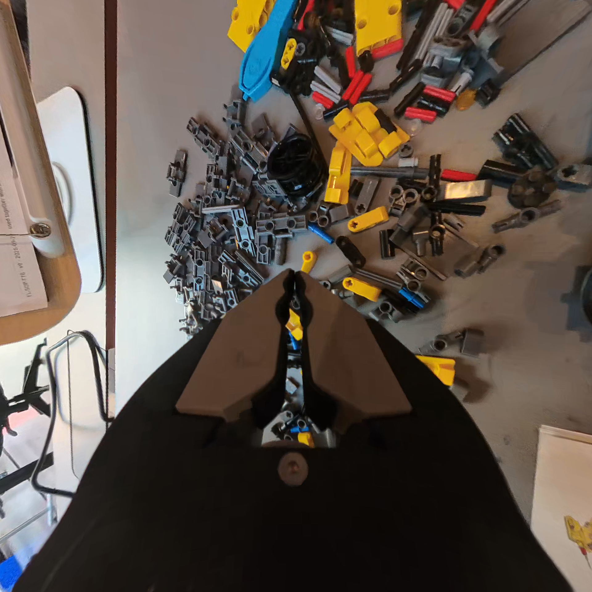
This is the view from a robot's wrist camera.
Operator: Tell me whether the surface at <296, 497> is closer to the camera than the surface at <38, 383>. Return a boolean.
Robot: true
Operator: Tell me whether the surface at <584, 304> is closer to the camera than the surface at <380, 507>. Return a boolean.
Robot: false
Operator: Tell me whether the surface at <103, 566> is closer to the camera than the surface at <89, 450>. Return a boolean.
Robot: true
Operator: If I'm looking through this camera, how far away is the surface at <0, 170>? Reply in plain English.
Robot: In camera coordinates, the surface at <0, 170> has a depth of 0.186 m.
